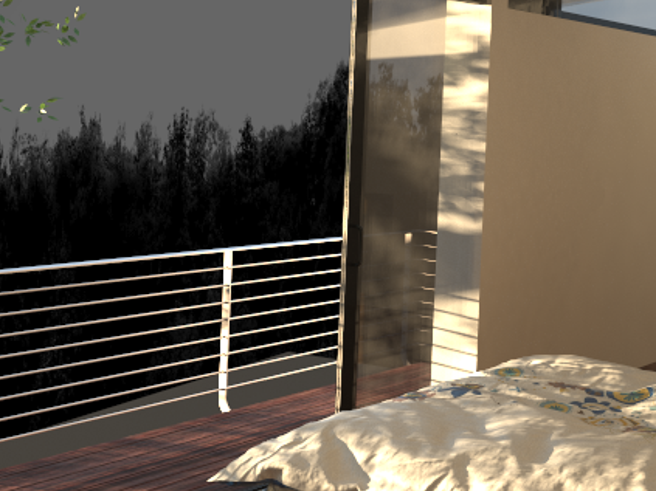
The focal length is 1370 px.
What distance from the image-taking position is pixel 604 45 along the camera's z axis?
738cm

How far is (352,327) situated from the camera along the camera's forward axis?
560cm

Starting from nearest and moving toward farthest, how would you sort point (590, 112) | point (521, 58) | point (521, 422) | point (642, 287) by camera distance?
1. point (521, 422)
2. point (521, 58)
3. point (590, 112)
4. point (642, 287)

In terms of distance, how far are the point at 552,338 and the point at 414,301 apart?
1390 mm

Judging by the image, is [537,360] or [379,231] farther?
[379,231]

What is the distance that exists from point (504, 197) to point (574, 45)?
1.06 metres

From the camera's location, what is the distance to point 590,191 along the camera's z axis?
7.37 m

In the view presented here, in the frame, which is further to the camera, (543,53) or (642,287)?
(642,287)

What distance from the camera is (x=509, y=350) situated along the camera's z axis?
22.1 feet

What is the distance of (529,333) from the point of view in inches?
271

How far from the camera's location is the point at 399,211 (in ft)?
19.1

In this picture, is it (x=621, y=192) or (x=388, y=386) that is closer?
(x=388, y=386)

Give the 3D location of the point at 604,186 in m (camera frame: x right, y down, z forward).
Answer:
(1.53, -0.32, 7.52)

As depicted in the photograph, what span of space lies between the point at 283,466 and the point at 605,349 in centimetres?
432

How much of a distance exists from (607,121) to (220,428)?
280 cm

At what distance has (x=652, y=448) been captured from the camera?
141 inches

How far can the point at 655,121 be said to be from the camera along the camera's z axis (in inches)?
318

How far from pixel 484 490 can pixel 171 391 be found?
3715cm

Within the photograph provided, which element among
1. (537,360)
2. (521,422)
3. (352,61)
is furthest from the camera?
(352,61)

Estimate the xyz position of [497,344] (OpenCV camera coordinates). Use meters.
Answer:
(0.81, 0.47, 6.61)

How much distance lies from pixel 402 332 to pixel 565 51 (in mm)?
1945

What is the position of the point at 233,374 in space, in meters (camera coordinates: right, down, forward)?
(-2.83, 3.85, 42.14)

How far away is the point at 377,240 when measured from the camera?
225 inches
